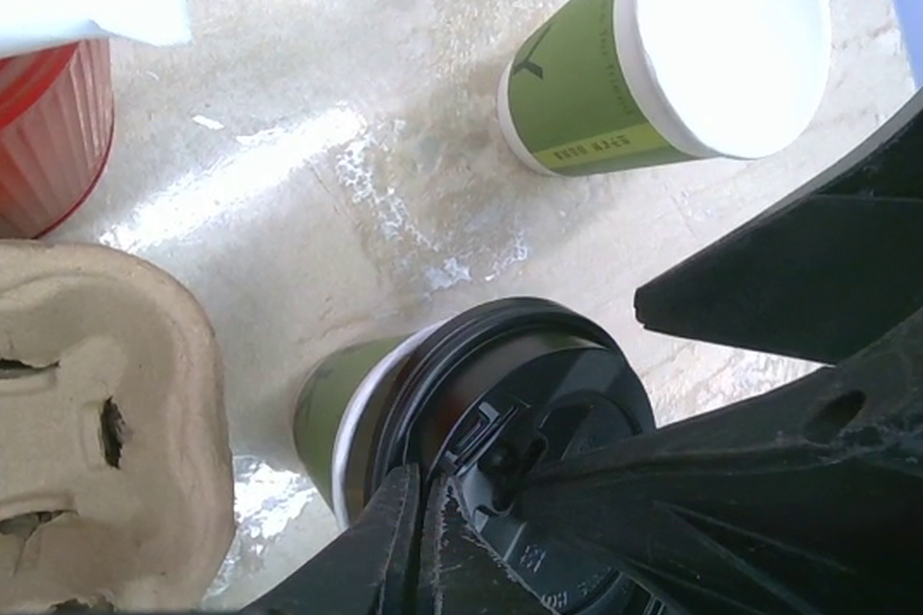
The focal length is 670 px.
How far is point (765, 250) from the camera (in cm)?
17.4
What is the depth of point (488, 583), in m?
0.084
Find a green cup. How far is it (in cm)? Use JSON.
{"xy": [686, 55], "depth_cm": 20.8}
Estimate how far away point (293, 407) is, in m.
0.270
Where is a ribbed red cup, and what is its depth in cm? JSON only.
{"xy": [6, 147], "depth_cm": 12.3}
